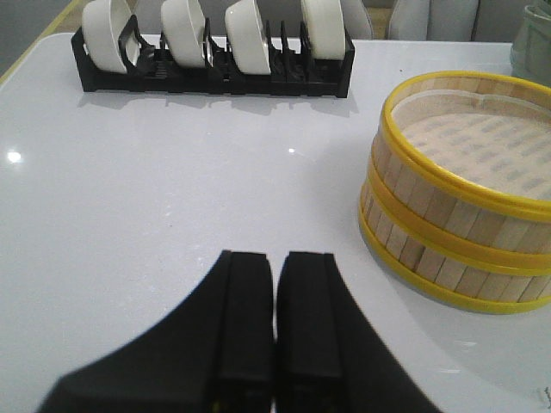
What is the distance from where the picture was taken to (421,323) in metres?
0.373

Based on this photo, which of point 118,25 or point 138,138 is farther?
point 118,25

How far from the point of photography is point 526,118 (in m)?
0.448

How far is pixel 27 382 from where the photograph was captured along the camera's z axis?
1.043 ft

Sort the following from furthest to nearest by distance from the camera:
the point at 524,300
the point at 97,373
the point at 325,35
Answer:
the point at 325,35, the point at 524,300, the point at 97,373

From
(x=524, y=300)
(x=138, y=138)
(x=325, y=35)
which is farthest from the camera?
(x=325, y=35)

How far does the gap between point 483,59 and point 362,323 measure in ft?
2.796

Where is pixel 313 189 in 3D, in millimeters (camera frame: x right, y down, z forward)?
(45, 3, 500)

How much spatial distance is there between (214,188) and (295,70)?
0.927 feet

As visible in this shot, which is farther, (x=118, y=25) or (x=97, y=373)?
(x=118, y=25)

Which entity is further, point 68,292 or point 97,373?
point 68,292

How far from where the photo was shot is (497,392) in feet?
1.085

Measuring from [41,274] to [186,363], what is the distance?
15.16 inches

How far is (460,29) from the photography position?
986mm

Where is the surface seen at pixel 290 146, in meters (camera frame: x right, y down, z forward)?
(0.019, -0.054, 0.563)

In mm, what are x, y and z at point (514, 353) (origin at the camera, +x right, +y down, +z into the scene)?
(200, 139, 357)

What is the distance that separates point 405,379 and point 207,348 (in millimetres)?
33

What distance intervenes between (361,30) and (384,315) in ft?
2.148

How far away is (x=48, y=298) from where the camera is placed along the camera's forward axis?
1.223 ft

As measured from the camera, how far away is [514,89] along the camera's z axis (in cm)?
45.0

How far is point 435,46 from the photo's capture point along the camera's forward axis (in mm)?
835

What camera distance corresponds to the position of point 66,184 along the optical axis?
48.3cm

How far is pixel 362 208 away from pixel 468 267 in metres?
0.129
